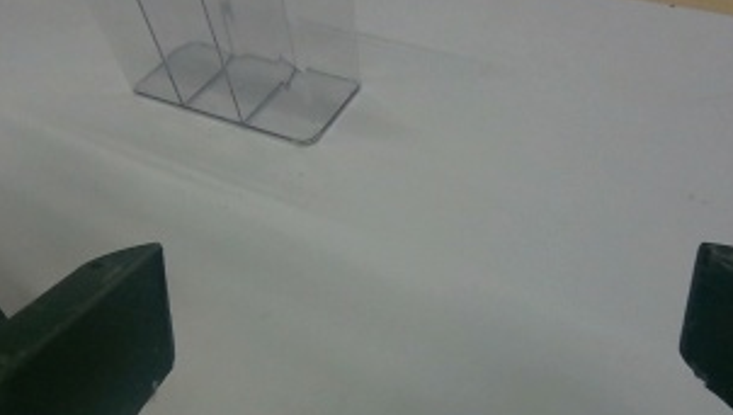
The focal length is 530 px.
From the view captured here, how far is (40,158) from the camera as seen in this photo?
28.0cm

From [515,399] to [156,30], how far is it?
9.06 inches

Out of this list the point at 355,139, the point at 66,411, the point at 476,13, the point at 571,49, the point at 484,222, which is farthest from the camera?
the point at 476,13

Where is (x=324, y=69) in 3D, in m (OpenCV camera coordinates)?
(-0.020, -0.067, 0.258)

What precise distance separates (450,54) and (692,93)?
0.435 feet

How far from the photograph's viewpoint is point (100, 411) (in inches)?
2.80

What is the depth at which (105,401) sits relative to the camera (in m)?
0.072

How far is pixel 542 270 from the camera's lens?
0.211 m

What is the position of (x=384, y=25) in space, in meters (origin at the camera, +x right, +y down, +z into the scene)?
(0.012, -0.116, 0.342)

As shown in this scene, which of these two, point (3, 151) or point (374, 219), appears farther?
point (3, 151)

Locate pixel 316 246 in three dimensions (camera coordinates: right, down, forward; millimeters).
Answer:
(-21, 17, 228)

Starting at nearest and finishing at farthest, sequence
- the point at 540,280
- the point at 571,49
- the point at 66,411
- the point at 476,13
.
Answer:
the point at 66,411
the point at 540,280
the point at 571,49
the point at 476,13

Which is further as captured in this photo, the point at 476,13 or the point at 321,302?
the point at 476,13

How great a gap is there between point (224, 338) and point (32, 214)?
125mm

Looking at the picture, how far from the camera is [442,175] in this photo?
0.250 meters

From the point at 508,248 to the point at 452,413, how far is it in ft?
0.246

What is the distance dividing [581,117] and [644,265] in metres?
0.093

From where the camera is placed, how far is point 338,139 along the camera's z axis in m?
0.273

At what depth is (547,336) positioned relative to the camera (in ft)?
0.630

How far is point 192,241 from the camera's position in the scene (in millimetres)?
235

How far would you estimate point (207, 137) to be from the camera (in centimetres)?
28.2

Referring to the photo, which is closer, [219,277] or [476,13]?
[219,277]

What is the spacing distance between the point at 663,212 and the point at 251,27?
195 millimetres
